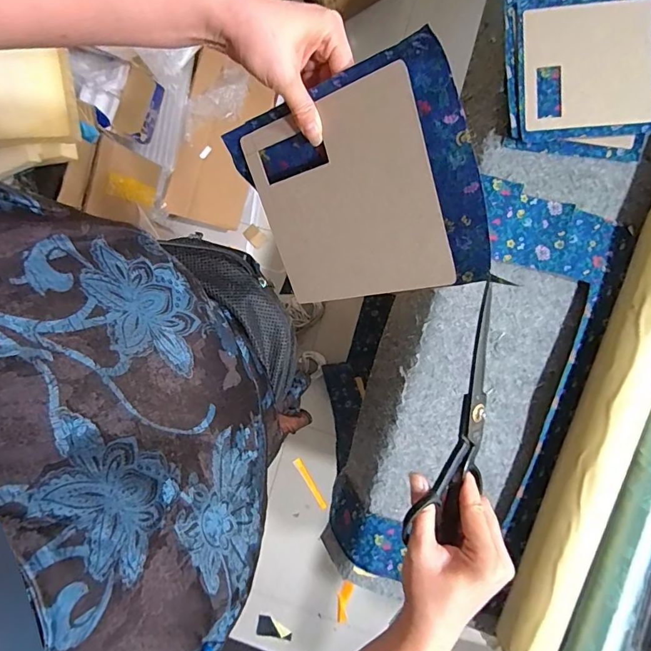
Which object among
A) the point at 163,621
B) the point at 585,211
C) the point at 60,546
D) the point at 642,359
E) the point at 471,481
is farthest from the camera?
the point at 585,211

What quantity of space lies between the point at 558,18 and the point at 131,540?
828 millimetres

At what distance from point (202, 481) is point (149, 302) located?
0.11 metres

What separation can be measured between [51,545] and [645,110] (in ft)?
2.70

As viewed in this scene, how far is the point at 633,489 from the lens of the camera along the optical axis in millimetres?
633

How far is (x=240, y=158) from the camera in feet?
1.42

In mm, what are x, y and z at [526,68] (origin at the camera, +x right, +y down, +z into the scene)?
(301, -385, 631)

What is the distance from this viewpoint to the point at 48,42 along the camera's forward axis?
32.1 centimetres

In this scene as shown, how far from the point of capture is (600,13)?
2.028ft

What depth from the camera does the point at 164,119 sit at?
3.859 feet

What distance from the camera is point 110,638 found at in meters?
0.19

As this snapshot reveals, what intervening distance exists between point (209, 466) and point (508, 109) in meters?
0.67

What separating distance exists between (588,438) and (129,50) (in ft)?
4.11

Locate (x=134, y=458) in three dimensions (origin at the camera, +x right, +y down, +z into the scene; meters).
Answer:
(-0.098, 0.068, 0.219)

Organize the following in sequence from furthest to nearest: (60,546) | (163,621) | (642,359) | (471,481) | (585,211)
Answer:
(585,211) → (642,359) → (471,481) → (163,621) → (60,546)

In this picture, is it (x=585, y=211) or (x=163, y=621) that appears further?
(x=585, y=211)

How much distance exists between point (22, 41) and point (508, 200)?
24.60 inches

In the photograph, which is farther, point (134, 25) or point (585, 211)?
point (585, 211)

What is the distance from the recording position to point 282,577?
1.52 meters

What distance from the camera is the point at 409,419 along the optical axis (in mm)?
695

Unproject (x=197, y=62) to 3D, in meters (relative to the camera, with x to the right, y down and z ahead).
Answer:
(-0.382, -0.784, 1.234)

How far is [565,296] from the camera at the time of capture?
0.67 metres

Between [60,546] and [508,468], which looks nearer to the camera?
[60,546]
